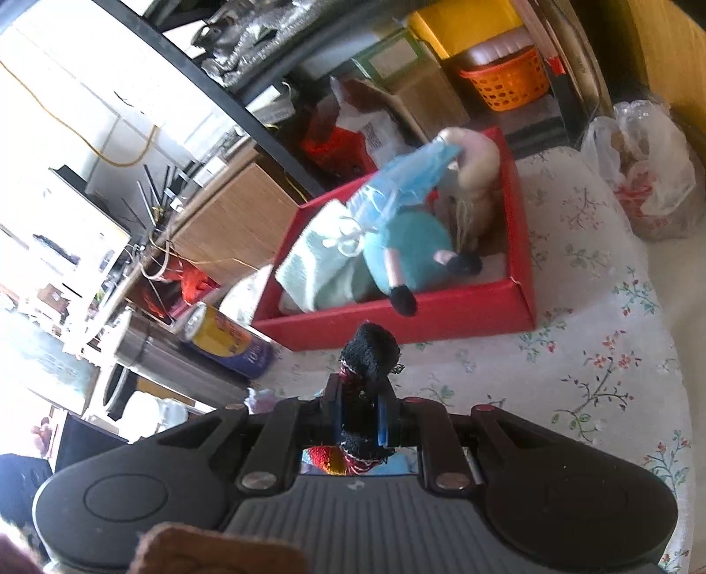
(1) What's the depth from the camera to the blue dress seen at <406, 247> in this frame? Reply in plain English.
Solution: 23.0 centimetres from the camera.
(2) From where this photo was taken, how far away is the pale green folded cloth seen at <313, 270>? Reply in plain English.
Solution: Around 29.7 centimetres.
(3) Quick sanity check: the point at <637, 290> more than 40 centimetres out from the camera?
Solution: no
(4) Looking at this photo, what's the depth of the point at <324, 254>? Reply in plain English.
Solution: Depth: 29.4 centimetres.
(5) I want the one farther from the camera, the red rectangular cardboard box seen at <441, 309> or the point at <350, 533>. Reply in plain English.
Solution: The more distant is the red rectangular cardboard box seen at <441, 309>.
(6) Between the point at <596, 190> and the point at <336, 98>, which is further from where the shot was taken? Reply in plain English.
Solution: The point at <336, 98>, by depth.
